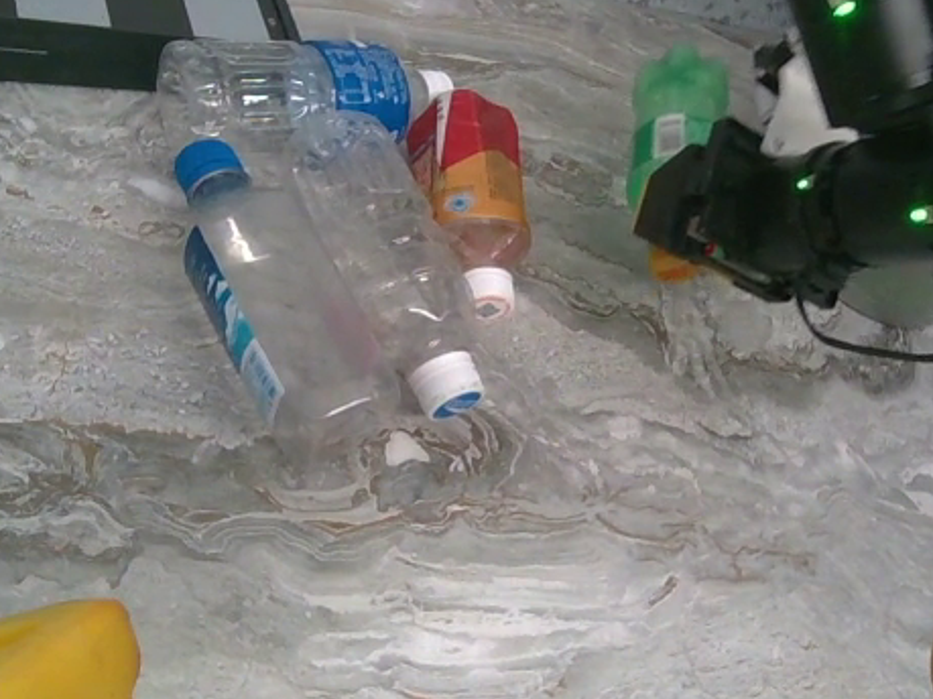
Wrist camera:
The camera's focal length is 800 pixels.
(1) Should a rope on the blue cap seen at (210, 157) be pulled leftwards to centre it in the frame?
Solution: No.
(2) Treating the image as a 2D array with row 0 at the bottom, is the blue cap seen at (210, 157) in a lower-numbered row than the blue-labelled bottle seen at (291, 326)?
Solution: No.
